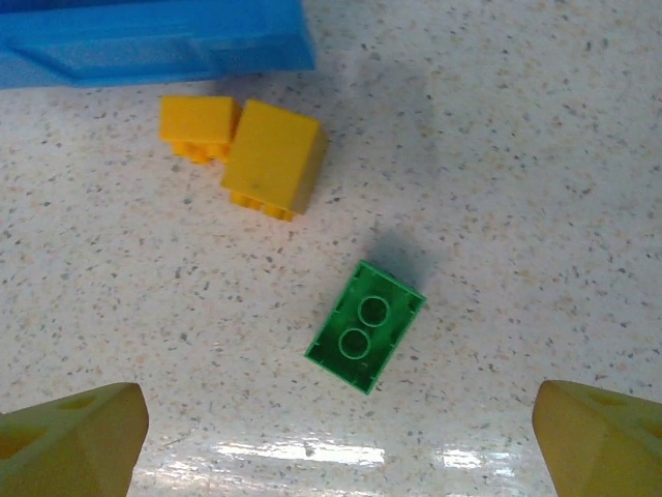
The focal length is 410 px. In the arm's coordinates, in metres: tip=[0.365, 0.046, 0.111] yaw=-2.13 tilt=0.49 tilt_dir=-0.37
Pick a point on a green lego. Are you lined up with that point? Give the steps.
Green lego: at (375, 310)
Going straight down, the gripper lands at: (357, 337)
Gap right in the picture ≈ 0.008 m
Gap up in the picture ≈ 0.012 m
Picture right, in the arm's axes = (cos(yaw), sin(yaw)) = (cos(-2.13), sin(-2.13)) = (-0.531, -0.848)
Picture up, in the arm's axes = (-sin(yaw), cos(yaw)) = (0.848, -0.531)
Move = gap right × picture right + gap up × picture up = 0.008 × (-0.531, -0.848) + 0.012 × (0.848, -0.531) = (0.006, -0.013) m
New position = tip + move = (0.365, 0.046) + (0.006, -0.013) = (0.371, 0.033) m
Distance to move = √(0.006² + (-0.013)²) = 0.014 m
Lined up (within 0.02 m)? 0.014 < 0.02, so yes
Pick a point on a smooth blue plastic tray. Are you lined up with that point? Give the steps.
Smooth blue plastic tray: at (56, 41)
Going straight down, the gripper lands at: (357, 337)
Gap right in the picture ≈ -0.109 m
Gap up in the picture ≈ 0.116 m
Picture right, in the arm's axes = (cos(yaw), sin(yaw)) = (cos(-2.13), sin(-2.13)) = (-0.531, -0.848)
Picture up, in the arm's axes = (-sin(yaw), cos(yaw)) = (0.848, -0.531)
Move = gap right × picture right + gap up × picture up = -0.109 × (-0.531, -0.848) + 0.116 × (0.848, -0.531) = (0.156, 0.031) m
New position = tip + move = (0.365, 0.046) + (0.156, 0.031) = (0.521, 0.077) m
Distance to move = √(0.156² + 0.031²) = 0.159 m
Lined up (within 0.02 m)? 0.159 ≥ 0.02, so no
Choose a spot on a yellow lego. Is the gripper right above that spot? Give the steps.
Yellow lego: at (279, 149)
Going straight down, the gripper lands at: (357, 337)
Gap right in the picture ≈ -0.030 m
Gap up in the picture ≈ 0.078 m
Picture right, in the arm's axes = (cos(yaw), sin(yaw)) = (cos(-2.13), sin(-2.13)) = (-0.531, -0.848)
Picture up, in the arm's axes = (-sin(yaw), cos(yaw)) = (0.848, -0.531)
Move = gap right × picture right + gap up × picture up = -0.030 × (-0.531, -0.848) + 0.078 × (0.848, -0.531) = (0.082, -0.016) m
New position = tip + move = (0.365, 0.046) + (0.082, -0.016) = (0.447, 0.030) m
Distance to move = √(0.082² + (-0.016)²) = 0.084 m
Lined up (within 0.02 m)? 0.084 ≥ 0.02, so no
